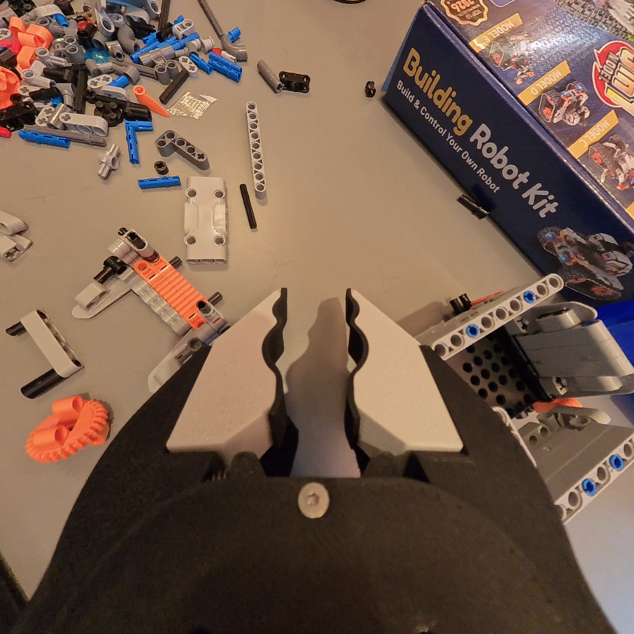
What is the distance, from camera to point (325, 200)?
0.19 m

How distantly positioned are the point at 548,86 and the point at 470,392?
0.20 m

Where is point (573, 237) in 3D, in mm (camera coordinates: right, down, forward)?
(165, -51, 171)

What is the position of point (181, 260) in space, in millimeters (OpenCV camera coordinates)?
(-83, -35, 163)

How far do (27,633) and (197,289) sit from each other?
141 mm

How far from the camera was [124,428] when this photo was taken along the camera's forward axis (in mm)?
65

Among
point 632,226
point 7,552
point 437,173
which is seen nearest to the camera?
point 7,552

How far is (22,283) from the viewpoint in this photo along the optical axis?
0.15 metres

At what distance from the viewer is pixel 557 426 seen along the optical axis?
130 millimetres

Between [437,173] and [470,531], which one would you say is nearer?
[470,531]

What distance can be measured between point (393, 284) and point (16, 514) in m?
0.23

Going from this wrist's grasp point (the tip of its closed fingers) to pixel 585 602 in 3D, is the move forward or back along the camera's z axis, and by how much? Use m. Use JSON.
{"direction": "back", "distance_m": 0.111}

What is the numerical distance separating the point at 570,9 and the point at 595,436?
0.886 ft

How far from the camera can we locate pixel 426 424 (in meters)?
0.07

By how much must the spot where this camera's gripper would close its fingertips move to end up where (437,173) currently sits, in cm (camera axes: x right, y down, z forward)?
(9.4, -9.8, 5.7)

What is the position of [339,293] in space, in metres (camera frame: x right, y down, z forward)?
(0.015, -0.016, 0.175)

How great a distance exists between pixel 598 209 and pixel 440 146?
0.11m

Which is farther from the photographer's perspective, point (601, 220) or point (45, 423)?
point (601, 220)

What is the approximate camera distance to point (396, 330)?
0.330 feet

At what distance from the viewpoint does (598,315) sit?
0.18 m

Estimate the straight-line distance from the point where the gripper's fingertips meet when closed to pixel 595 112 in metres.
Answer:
0.20

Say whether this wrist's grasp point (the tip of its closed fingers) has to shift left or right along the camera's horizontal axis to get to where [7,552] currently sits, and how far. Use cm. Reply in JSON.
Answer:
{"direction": "left", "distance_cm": 14.1}

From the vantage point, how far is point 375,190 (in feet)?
0.65

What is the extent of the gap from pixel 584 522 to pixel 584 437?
0.11 m

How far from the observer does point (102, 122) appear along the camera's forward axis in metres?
0.17

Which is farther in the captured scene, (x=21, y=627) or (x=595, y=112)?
(x=595, y=112)

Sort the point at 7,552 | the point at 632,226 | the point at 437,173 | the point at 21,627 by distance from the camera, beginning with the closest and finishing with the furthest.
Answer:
the point at 21,627 < the point at 7,552 < the point at 632,226 < the point at 437,173
